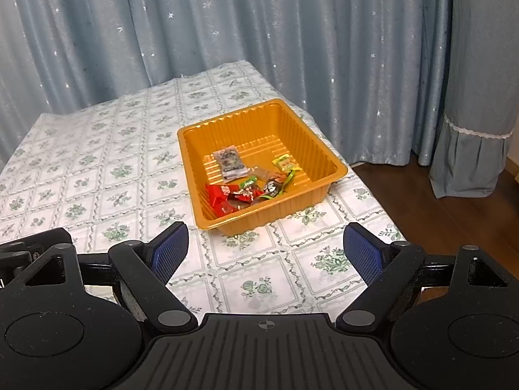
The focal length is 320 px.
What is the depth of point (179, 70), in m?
1.06
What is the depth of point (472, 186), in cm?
129.9
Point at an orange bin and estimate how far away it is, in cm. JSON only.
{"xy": [265, 131], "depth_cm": 63.4}
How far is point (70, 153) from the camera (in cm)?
71.6
